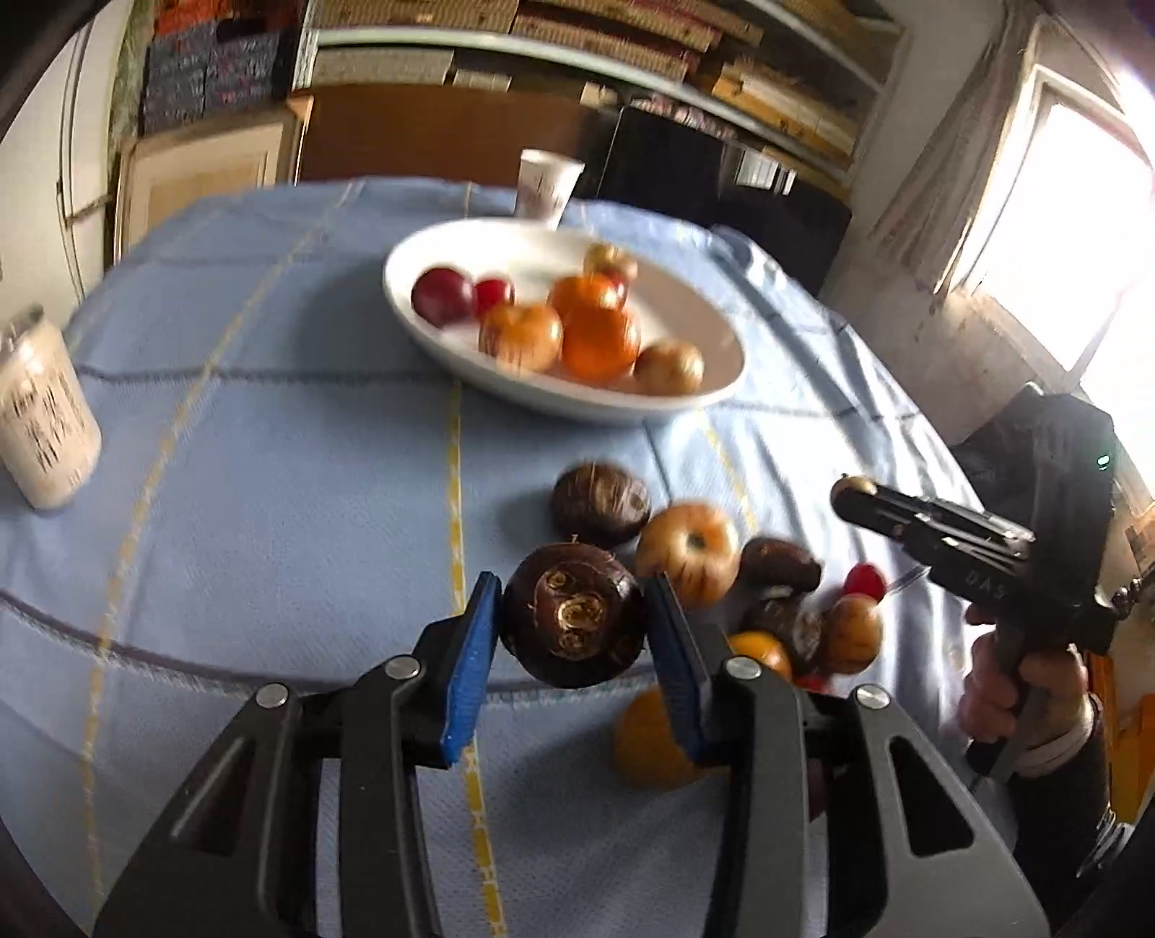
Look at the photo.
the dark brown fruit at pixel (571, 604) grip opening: 0.036 meters
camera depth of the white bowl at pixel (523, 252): 0.351 meters
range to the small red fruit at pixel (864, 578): 0.205 meters
